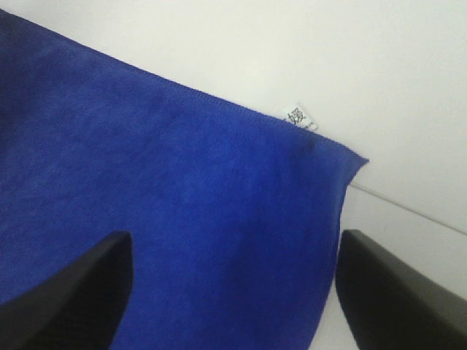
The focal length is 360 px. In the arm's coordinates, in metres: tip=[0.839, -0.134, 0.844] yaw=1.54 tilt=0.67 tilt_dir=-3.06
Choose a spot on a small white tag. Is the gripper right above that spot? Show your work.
Small white tag: pixel (299, 117)
Spot straight below the gripper: (245, 265)
Error right in the image ≈ 0.039 m
Error up in the image ≈ 0.099 m
Image right, in the arm's axes = (cos(yaw), sin(yaw)) = (cos(1.54), sin(1.54)) = (0.031, 1.000)
Image up, in the arm's axes = (-sin(yaw), cos(yaw)) = (-1.000, 0.031)
Move = error right · image right + error up · image up = 0.039 · (0.031, 1.000) + 0.099 · (-1.000, 0.031) = (-0.098, 0.042) m
Goal = tip + move = (0.839, -0.134) + (-0.098, 0.042) = (0.741, -0.092) m
Length of the move = √((-0.098)² + 0.042²) = 0.107 m
Lined up (within 0.02 m)? 0.107 ≥ 0.02, so no
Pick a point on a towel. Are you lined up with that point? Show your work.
Towel: pixel (167, 203)
Spot straight below the gripper: (245, 265)
Error right in the image ≈ -0.050 m
Error up in the image ≈ 0.039 m
Image right, in the arm's axes = (cos(yaw), sin(yaw)) = (cos(1.54), sin(1.54)) = (0.031, 1.000)
Image up, in the arm's axes = (-sin(yaw), cos(yaw)) = (-1.000, 0.031)
Move = error right · image right + error up · image up = -0.050 · (0.031, 1.000) + 0.039 · (-1.000, 0.031) = (-0.041, -0.049) m
Goal = tip + move = (0.839, -0.134) + (-0.041, -0.049) = (0.798, -0.183) m
Length of the move = √((-0.041)² + (-0.049)²) = 0.064 m
Lined up (within 0.02 m)? 0.064 ≥ 0.02, so no
